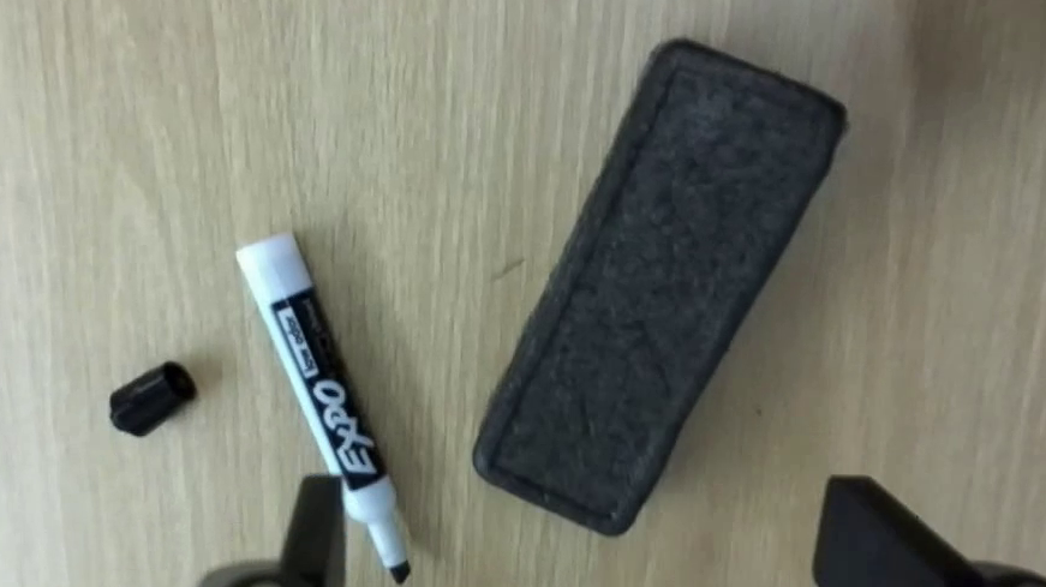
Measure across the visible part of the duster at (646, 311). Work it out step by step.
Physical span ≈ 11.9 cm
Edge pixels: (553, 512), (760, 68)
Apparent span = √((760 - 553)² + (512 - 68)²) = 490 px
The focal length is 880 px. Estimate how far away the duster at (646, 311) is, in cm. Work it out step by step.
Depth = focal length · physical span / apparent span = 880 · 11.9 / 490 = 21.4 cm
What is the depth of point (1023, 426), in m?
0.235
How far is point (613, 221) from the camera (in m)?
0.213
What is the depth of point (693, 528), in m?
0.268
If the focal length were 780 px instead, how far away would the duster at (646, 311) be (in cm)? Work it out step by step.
Depth = focal length · physical span / apparent span = 780 · 11.9 / 490 = 18.9 cm
